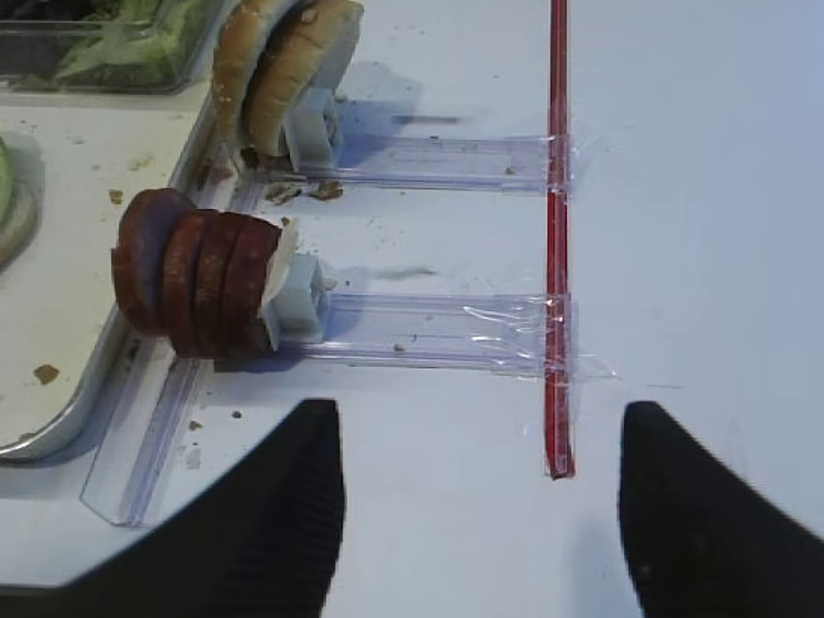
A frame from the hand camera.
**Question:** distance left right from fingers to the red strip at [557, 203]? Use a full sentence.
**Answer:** To line the gripper up with the red strip at [557, 203], it needs to move 4.1 centimeters right.

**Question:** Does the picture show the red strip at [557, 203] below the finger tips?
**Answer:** No.

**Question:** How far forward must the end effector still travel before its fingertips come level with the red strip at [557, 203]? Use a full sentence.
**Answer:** The axial distance from the jaws to the red strip at [557, 203] is 27.1 centimeters.

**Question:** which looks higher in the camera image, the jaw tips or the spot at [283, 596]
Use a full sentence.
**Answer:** The jaw tips are higher in the camera image.

